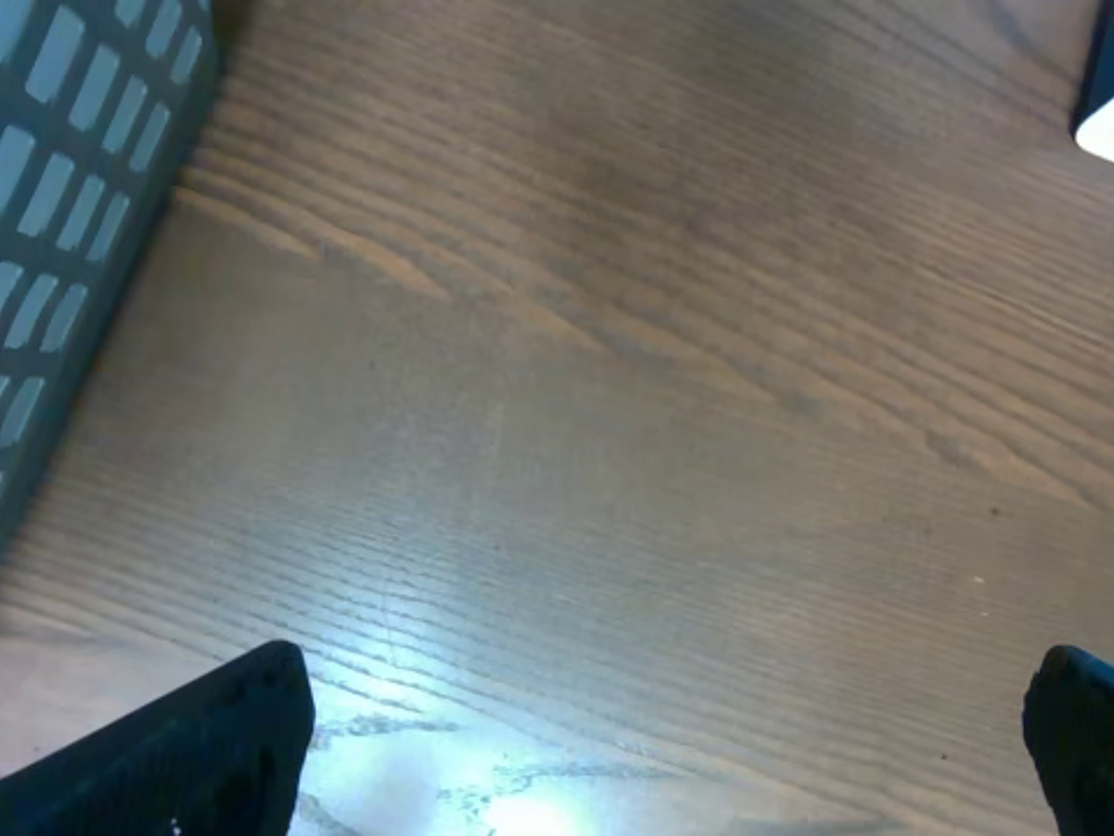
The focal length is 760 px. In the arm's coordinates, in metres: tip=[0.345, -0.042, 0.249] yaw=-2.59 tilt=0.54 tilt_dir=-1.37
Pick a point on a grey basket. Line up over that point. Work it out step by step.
Grey basket: pixel (63, 82)
Spot straight below the gripper: (551, 518)
Offset right in the image ≈ -0.149 m
Offset up in the image ≈ 0.136 m
Image right, in the arm's axes = (cos(yaw), sin(yaw)) = (cos(-2.59), sin(-2.59)) = (-0.852, -0.524)
Image up, in the arm's axes = (-sin(yaw), cos(yaw)) = (0.524, -0.852)
Move = offset right · image right + offset up · image up = -0.149 · (-0.852, -0.524) + 0.136 · (0.524, -0.852) = (0.198, -0.038) m
Goal = tip + move = (0.345, -0.042) + (0.198, -0.038) = (0.543, -0.080) m
Distance to move = √(0.198² + (-0.038)²) = 0.202 m
Lined up before moving (within 0.02 m)? 0.202 ≥ 0.02, so no
